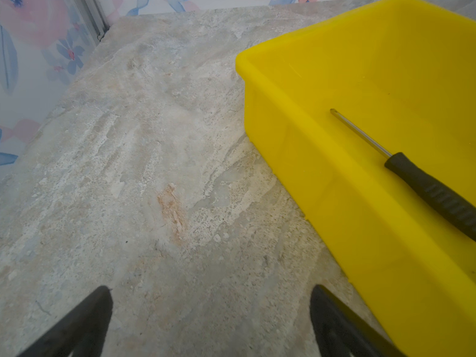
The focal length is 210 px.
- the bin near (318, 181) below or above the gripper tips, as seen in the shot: above
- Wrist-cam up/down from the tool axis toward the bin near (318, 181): up
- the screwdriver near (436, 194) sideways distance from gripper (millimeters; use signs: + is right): 169
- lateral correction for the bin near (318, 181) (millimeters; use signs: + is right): 70
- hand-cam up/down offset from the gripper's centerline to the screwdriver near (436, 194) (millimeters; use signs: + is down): -9
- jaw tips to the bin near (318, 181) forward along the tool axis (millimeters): 53
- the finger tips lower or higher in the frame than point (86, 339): higher
